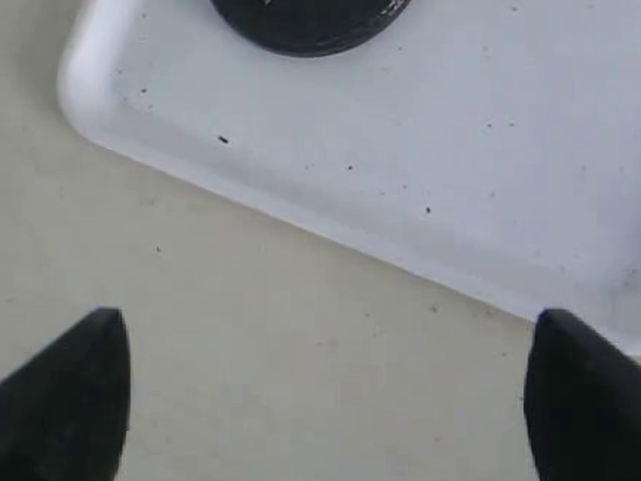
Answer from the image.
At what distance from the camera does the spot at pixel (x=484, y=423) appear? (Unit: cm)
roughly 26 centimetres

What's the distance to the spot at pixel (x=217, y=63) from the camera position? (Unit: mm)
roughly 293 millimetres

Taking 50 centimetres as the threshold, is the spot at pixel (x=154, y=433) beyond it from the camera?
no

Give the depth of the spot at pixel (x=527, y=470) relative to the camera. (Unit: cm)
roughly 26 centimetres

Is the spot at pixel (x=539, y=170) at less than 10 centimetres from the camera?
no

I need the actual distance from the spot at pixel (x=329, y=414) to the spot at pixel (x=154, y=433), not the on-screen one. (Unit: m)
roughly 0.07 metres

